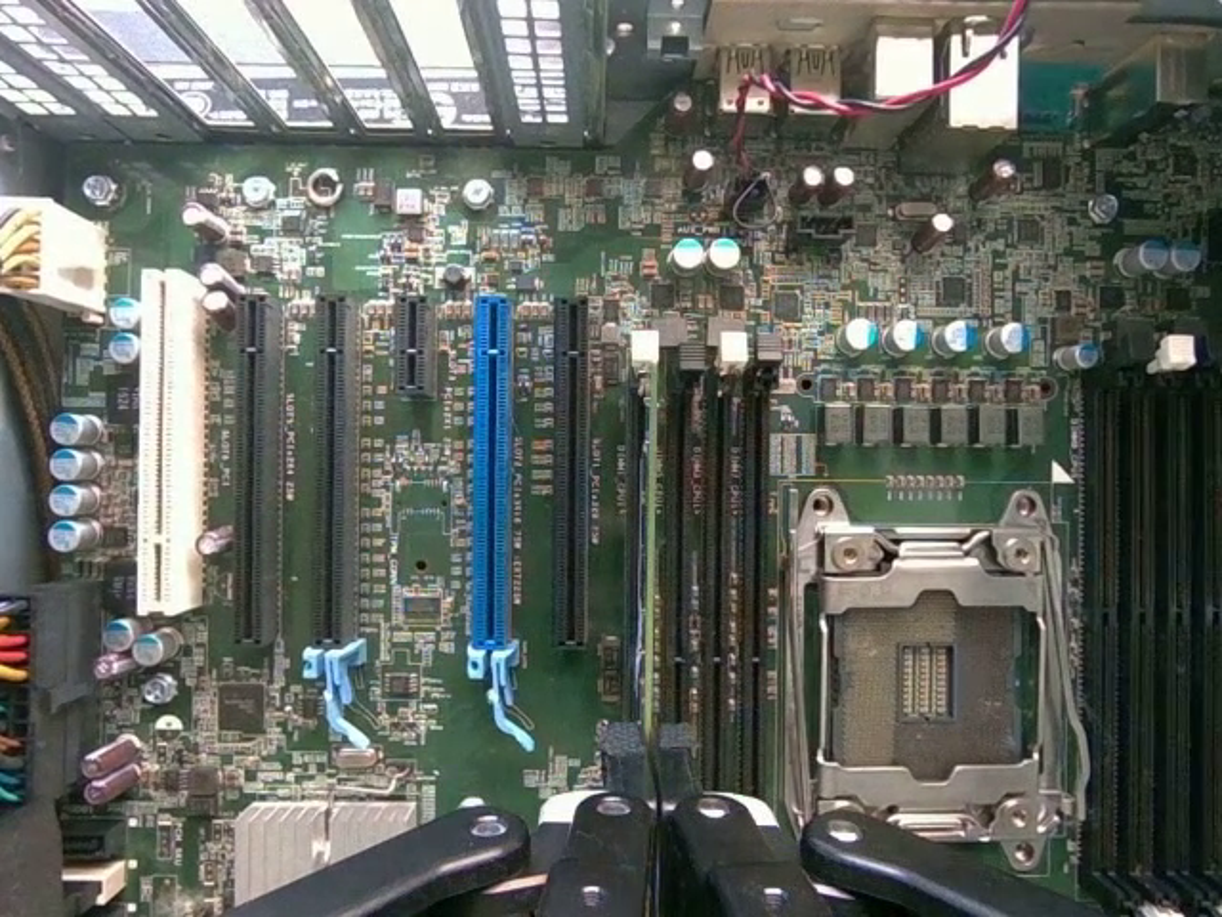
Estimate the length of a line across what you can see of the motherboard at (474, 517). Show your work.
Actual span ≈ 30.3 cm
Edge pixels: (61, 527), (1193, 500)
Span in pixels = √((1193 − 61)² + (527 − 500)²) = 1132 px
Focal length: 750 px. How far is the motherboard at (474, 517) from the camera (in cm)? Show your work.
Distance = focal length × actual span / span in pixels = 750 × 30.3 / 1132 = 20.1 cm
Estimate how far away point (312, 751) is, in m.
0.201
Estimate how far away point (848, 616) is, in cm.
20.1
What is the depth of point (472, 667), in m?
0.192
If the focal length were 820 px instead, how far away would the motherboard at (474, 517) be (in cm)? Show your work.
Distance = focal length × actual span / span in pixels = 820 × 30.3 / 1132 = 21.9 cm
